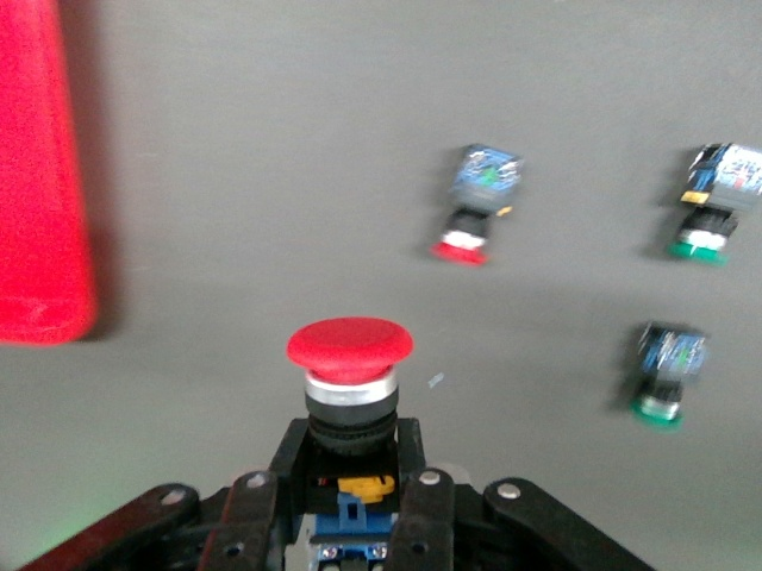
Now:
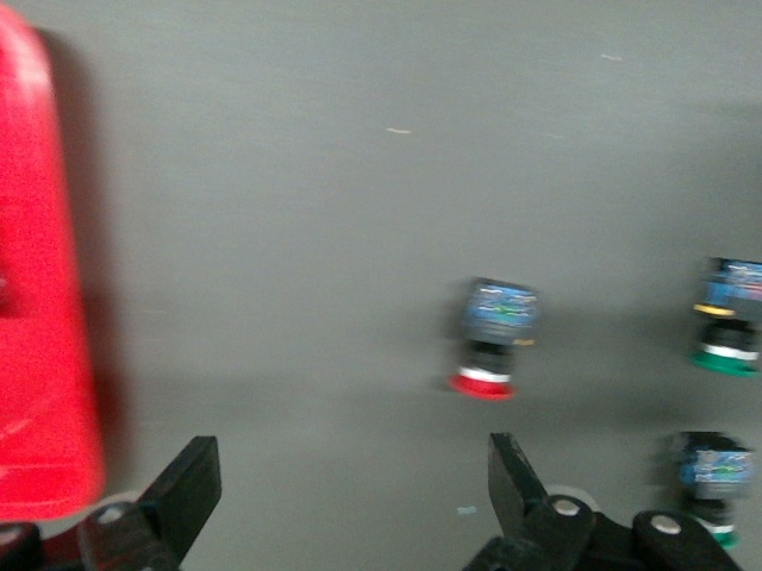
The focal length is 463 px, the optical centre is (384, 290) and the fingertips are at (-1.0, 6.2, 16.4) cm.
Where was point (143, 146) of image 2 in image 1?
out of view
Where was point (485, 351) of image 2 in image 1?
[466, 218]
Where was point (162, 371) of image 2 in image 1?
[153, 219]
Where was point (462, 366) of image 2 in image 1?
[443, 233]
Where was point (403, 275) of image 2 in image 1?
[395, 137]
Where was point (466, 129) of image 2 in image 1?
out of view
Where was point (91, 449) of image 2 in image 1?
[87, 283]
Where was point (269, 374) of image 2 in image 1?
[256, 229]
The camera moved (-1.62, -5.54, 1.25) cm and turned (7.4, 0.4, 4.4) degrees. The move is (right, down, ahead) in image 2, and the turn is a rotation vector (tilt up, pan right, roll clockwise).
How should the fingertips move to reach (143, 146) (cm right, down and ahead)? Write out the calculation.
Match in image 1: out of view, so can't triangulate
Estimated depth ≈ 29.7 cm
Right of the camera ≈ -15.6 cm
Down from the camera ≈ -9.3 cm
From the fingertips = (right, down, depth) - fingertips = (-15.6, -9.3, 29.7) - (-1.0, 6.2, 16.4) = (-14.6, -15.5, 13.3) cm
If I closed now, would that point be between the fingertips? no
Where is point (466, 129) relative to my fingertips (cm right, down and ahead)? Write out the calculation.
Match in image 1: out of view, so can't triangulate
Estimated depth ≈ 29.9 cm
Right of the camera = (x - centre x) · depth / focal length = (466 - 384) · 29.9 / 463 = 5.3 cm
Down from the camera = (y - centre y) · depth / focal length = (129 - 290) · 29.9 / 463 = -10.4 cm
From the fingertips = (right, down, depth) - fingertips = (5.3, -10.4, 29.9) - (-1.0, 6.2, 16.4) = (6.3, -16.6, 13.5) cm
If I closed now, would that point be between the fingertips? no
